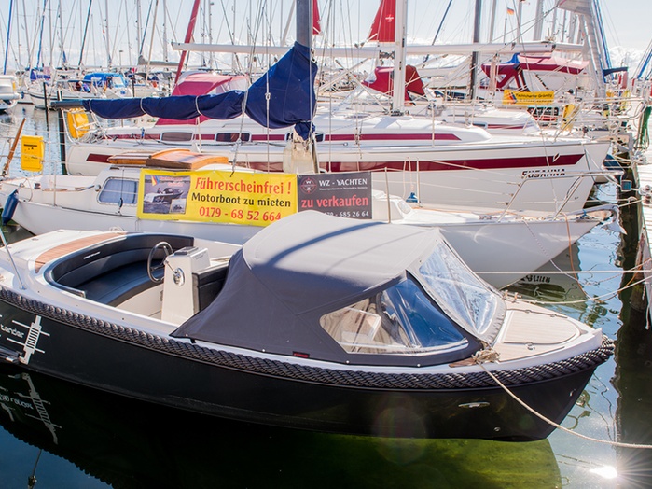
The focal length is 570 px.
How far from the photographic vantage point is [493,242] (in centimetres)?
920

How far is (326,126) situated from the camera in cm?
1434

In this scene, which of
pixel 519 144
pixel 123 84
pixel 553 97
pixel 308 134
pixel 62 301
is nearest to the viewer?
pixel 62 301

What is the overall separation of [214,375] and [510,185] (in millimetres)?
9648

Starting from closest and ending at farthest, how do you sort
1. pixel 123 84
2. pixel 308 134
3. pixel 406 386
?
pixel 406 386
pixel 308 134
pixel 123 84

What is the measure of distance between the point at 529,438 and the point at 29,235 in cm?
1133

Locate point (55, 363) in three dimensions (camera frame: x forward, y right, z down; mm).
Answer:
(5817, -2802, 1232)

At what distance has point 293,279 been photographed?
481cm

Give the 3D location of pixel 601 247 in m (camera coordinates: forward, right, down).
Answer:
(12.80, 6.01, 0.07)

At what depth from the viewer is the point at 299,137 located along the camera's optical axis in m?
9.76

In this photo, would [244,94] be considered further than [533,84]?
No

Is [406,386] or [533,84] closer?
[406,386]

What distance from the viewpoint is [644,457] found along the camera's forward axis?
5.61 meters

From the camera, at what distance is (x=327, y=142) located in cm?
1381

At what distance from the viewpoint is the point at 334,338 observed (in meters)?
4.84

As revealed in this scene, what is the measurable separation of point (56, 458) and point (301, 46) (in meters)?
6.73

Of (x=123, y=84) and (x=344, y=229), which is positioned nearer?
(x=344, y=229)

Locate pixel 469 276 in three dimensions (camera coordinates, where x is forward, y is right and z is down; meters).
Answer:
(5.86, 1.45, 0.33)

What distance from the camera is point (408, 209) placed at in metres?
9.80

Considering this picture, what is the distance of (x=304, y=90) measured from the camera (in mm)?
9415

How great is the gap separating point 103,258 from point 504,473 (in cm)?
509

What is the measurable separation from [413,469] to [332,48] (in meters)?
10.9

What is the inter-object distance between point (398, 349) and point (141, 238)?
13.6 ft
